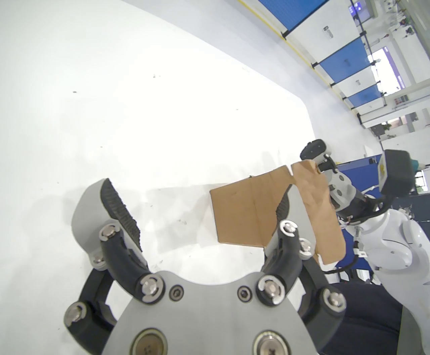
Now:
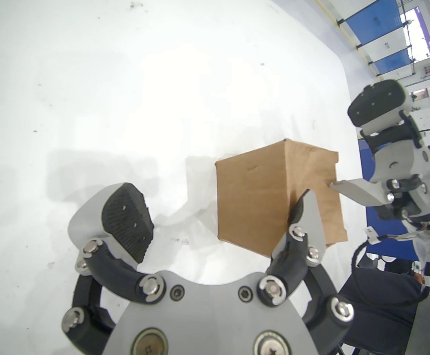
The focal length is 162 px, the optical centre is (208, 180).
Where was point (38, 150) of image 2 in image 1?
[103, 157]
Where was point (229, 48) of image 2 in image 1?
[214, 100]
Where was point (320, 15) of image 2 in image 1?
[296, 61]
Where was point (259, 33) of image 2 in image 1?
[235, 88]
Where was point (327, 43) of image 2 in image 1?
[303, 83]
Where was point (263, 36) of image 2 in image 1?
[237, 90]
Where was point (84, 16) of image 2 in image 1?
[128, 83]
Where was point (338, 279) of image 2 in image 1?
hidden
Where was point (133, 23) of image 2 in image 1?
[156, 88]
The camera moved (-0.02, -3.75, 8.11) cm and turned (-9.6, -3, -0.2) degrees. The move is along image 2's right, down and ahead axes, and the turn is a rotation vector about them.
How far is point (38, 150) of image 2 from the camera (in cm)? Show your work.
Match in image 1: (103, 157)
Lens distortion: too large to triangulate
Depth by eye ≈ 9.6 cm
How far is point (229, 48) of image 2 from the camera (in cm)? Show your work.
Match in image 1: (214, 100)
Lens distortion: too large to triangulate
Depth by eye ≈ 19.5 cm
